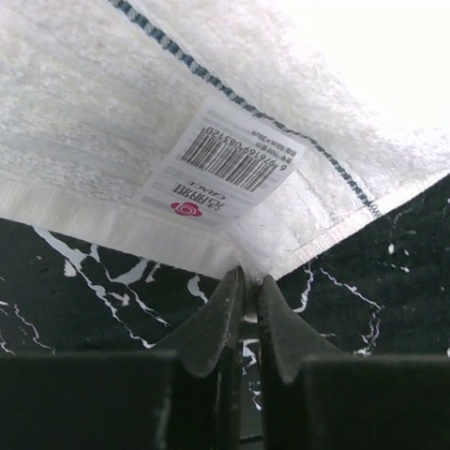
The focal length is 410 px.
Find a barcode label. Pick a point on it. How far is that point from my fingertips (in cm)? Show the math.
Where the fingertips would meet: pixel (250, 280), depth: about 14.9 cm
Barcode label: pixel (227, 172), depth: about 12.7 cm
Forward = object depth - fingertip depth = 12.7 - 14.9 = -2.2 cm
Right of the fingertips: about -0.7 cm
Down from the fingertips: about -3.6 cm
Straight-line distance = sqrt(forward^2 + right^2 + down^2) = sqrt((-2.2)^2 + (-0.7)^2 + (-3.6)^2) = 4.3 cm
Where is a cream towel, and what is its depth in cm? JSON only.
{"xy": [53, 104], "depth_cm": 10.9}
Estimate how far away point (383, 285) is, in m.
0.161
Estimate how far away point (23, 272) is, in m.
0.142
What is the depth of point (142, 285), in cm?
15.0
